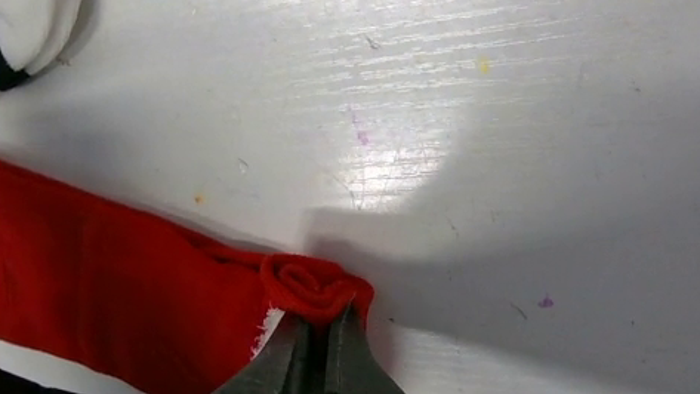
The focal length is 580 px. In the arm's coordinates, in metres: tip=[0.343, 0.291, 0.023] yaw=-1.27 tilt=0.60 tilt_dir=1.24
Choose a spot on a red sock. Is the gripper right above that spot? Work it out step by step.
Red sock: pixel (82, 277)
Spot straight below the gripper: (345, 299)
Gap right in the picture ~ -0.092 m
Gap up in the picture ~ -0.014 m (as if seen from straight overhead; perspective puts the point's pixel above the landing spot)
Picture right, in the arm's axes = (cos(yaw), sin(yaw)) = (cos(-1.27), sin(-1.27)) = (0.296, -0.955)
Picture up, in the arm's axes = (-sin(yaw), cos(yaw)) = (0.955, 0.296)
Move = gap right * picture right + gap up * picture up = -0.092 * (0.296, -0.955) + (-0.014) * (0.955, 0.296) = (-0.041, 0.084) m
New position = tip + move = (0.343, 0.291) + (-0.041, 0.084) = (0.302, 0.375) m
Length of the move = sqrt((-0.041)**2 + 0.084**2) = 0.093 m
Lined up (within 0.02 m)? 0.093 >= 0.02, so no
